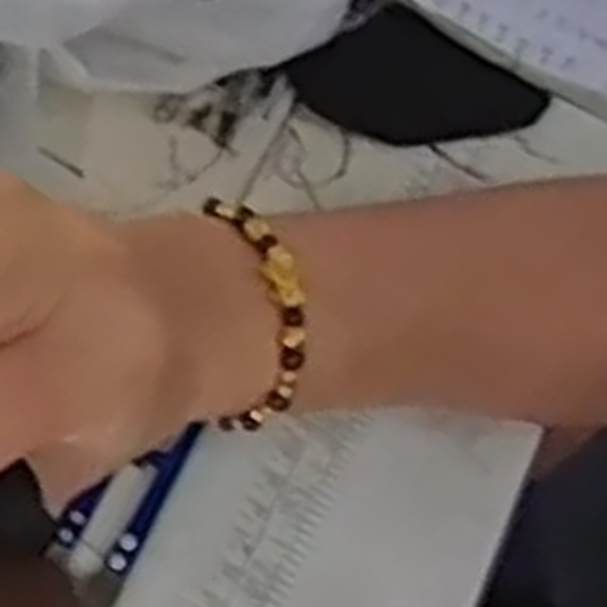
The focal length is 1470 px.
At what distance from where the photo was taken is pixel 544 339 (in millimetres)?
372

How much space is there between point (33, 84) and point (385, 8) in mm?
133

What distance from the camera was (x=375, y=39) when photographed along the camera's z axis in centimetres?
51.3

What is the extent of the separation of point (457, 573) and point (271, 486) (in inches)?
2.25

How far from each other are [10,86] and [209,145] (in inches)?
2.78

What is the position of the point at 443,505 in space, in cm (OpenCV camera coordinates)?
(4.0, 5.7, 42.8)

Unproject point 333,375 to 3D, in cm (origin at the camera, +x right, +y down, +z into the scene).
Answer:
(0.7, 1.6, 33.4)

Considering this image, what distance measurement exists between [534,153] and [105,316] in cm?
27.5

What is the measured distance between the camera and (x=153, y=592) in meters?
0.409

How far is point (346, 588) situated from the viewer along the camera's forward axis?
416 mm

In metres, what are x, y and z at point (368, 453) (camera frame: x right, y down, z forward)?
(0.019, 0.043, 0.432)

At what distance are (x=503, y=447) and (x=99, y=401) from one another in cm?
21.3

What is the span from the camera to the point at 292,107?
19.14 inches

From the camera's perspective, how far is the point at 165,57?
448mm

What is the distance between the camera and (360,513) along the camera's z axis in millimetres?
426

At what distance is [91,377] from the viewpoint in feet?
0.788

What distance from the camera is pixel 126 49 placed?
444 millimetres
